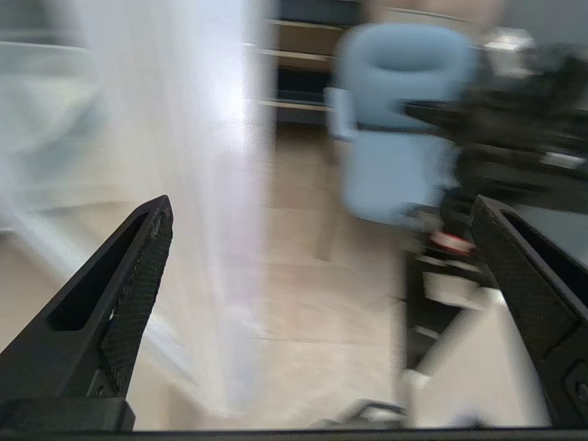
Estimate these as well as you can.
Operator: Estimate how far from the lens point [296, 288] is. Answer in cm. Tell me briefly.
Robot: Point [296, 288] sits 155.4cm from the camera.
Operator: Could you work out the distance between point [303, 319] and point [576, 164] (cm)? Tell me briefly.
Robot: The real-world distance between point [303, 319] and point [576, 164] is approximately 111.0cm.
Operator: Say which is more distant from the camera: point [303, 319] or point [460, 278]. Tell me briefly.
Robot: Between point [303, 319] and point [460, 278], the greater distance from the camera belongs to point [303, 319].
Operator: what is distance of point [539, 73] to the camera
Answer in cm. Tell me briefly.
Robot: In camera coordinates, point [539, 73] has a depth of 45.8cm.
